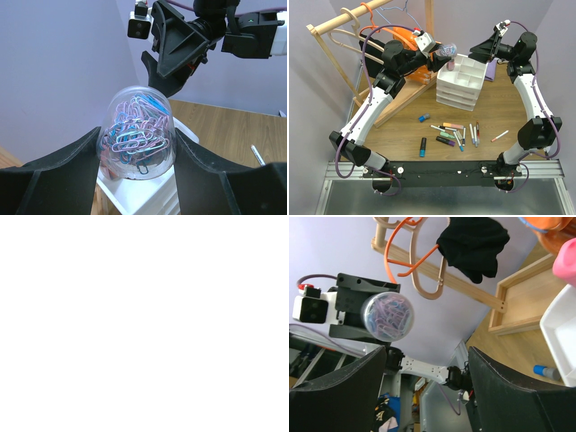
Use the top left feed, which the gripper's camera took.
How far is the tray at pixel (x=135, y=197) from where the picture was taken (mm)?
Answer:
I'd estimate 372 mm.
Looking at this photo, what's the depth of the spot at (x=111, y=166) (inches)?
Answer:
Estimated at 4.6 in.
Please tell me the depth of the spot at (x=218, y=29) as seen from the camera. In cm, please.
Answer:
The camera is 29.3 cm from the spot at (x=218, y=29).
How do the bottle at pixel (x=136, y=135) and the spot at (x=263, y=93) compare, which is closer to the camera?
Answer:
Pretty sure it's the bottle at pixel (x=136, y=135).
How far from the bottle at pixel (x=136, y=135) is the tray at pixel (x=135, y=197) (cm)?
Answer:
Around 31.3 cm, point to point.
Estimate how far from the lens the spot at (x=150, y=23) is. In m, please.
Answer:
Roughly 0.315 m from the viewpoint.
